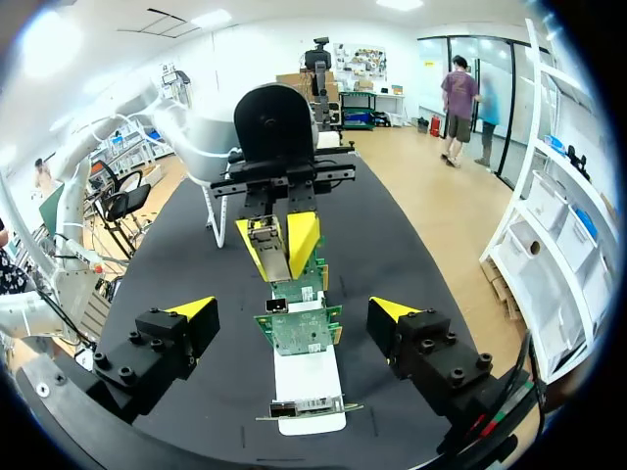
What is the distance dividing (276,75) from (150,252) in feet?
11.292

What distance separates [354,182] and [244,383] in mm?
530

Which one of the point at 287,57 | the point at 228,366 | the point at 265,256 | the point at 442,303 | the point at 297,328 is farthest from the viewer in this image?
the point at 287,57

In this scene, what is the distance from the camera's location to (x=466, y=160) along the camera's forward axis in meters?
2.329

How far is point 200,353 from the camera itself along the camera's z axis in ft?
0.249

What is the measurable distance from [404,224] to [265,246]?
37.9 cm

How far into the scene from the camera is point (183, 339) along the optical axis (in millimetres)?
64

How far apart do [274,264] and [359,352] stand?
0.198m

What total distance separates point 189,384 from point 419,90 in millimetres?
5169

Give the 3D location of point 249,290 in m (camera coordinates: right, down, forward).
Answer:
(-0.085, 0.104, 0.327)

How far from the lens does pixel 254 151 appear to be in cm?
18.5

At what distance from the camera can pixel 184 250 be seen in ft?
1.350

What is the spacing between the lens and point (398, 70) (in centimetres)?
293.4

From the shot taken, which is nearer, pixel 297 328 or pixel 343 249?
pixel 297 328

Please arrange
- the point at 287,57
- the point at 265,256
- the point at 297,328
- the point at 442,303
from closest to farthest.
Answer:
the point at 265,256
the point at 297,328
the point at 442,303
the point at 287,57

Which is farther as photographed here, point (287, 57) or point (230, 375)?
point (287, 57)

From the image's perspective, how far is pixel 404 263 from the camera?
33.4cm

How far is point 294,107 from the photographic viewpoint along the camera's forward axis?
156 mm

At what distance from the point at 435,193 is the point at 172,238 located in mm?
2137

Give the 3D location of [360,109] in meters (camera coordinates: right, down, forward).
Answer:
(1.095, -2.176, 3.225)

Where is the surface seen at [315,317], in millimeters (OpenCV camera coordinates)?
(12, 69, 149)

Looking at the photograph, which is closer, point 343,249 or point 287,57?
point 343,249

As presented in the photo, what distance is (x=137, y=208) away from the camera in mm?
1266
